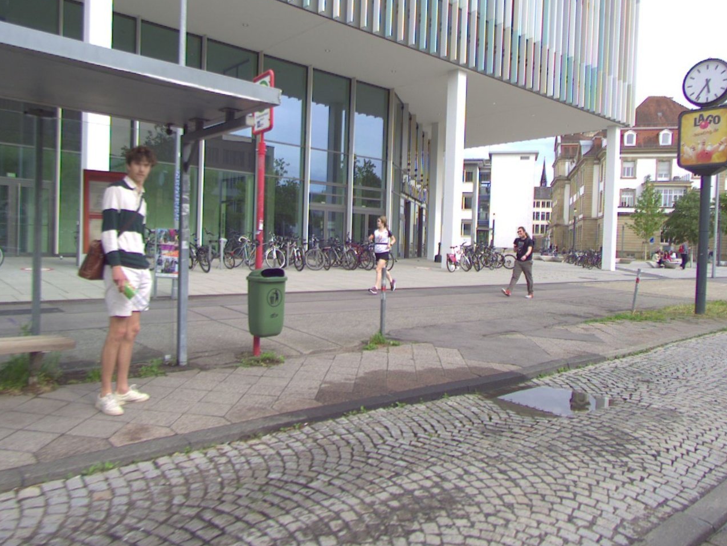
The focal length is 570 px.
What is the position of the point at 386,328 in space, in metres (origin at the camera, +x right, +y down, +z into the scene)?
(0.32, 0.79, 8.42)

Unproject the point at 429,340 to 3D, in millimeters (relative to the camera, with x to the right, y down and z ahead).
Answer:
(886, 878, 7748)

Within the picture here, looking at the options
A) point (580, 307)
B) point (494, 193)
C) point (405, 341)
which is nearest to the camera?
point (405, 341)

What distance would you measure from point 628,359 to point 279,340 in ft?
15.5

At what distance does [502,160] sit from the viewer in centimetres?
7269

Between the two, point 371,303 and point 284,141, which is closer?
point 371,303

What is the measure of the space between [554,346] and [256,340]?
4227mm

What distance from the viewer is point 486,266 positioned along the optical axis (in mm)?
25289

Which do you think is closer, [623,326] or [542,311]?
[623,326]

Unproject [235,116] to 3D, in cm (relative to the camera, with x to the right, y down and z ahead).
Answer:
(-108, -126, 467)

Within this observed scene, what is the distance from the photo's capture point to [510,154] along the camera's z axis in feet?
238

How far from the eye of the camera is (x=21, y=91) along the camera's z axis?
4.49 meters

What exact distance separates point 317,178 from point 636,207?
66.0 meters

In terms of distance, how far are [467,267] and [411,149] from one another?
1096 cm

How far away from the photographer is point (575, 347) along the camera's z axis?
315 inches

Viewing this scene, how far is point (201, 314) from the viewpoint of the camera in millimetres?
8547

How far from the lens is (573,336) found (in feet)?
29.6

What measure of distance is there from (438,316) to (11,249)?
685 centimetres

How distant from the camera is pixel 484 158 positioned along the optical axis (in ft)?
230

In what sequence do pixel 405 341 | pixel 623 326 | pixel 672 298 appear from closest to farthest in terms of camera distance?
pixel 405 341
pixel 623 326
pixel 672 298

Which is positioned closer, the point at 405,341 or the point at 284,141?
the point at 405,341

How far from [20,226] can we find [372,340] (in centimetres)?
409

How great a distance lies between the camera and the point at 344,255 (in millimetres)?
19836
